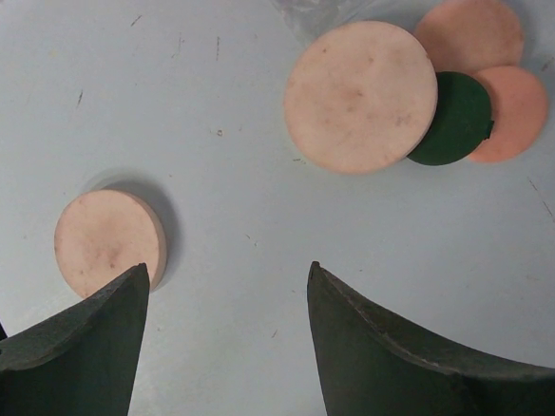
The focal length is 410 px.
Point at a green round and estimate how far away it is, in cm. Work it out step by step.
Pixel: (460, 127)
Endpoints: (442, 165), (472, 78)
Size in the image = sqrt((472 - 442)^2 + (165 - 78)^2) = 92 px
True size ≈ 4.9 cm
Distance = focal length * true size / size in the image = 410 * 4.9 / 92 = 21.8 cm
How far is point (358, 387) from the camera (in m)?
0.092
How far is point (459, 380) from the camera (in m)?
0.053
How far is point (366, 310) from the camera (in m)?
0.100
